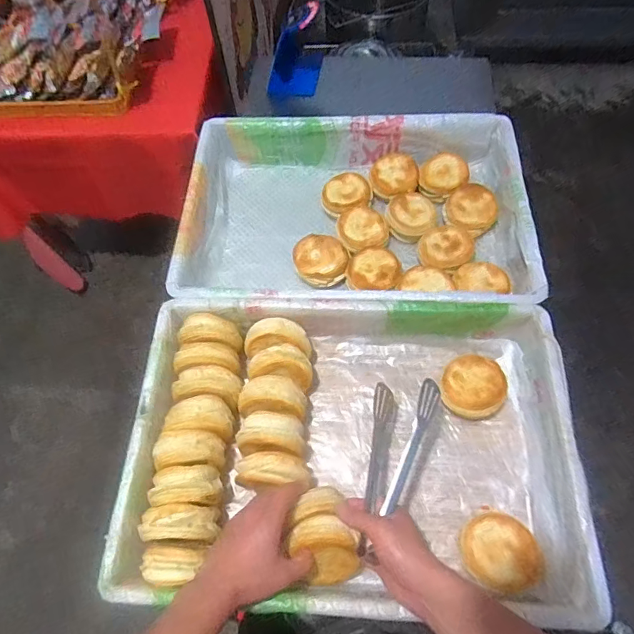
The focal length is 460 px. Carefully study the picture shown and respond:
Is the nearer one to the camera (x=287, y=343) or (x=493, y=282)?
(x=287, y=343)

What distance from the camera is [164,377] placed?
0.701m

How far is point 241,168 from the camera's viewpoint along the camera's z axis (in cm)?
99.5

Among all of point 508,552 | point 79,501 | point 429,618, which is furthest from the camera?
point 79,501

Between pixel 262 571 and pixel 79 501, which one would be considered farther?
pixel 79 501

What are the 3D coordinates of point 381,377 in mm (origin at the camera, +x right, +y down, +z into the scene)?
(107, 101, 756)

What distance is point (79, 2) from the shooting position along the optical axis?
1.435 m

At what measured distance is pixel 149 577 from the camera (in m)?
0.565

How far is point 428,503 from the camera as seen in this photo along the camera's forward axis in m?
0.672

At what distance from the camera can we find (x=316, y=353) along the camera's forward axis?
780 mm

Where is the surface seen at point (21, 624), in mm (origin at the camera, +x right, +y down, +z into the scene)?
(-943, 981, 1457)

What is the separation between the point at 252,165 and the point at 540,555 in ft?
2.870

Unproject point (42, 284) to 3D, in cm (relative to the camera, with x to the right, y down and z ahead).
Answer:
(-112.4, -13.2, 187.2)

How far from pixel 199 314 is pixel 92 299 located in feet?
4.637

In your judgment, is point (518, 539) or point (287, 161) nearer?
point (518, 539)

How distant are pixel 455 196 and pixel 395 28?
153.4 cm

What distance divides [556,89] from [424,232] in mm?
2011

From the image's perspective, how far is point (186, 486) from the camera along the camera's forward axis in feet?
1.991

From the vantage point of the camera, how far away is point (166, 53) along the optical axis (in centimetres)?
138.7

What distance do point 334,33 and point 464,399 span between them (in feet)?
6.802

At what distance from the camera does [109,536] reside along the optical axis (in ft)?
1.878

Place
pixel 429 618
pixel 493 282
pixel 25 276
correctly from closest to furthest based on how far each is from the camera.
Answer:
pixel 429 618, pixel 493 282, pixel 25 276

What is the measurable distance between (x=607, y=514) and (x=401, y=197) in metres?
1.364
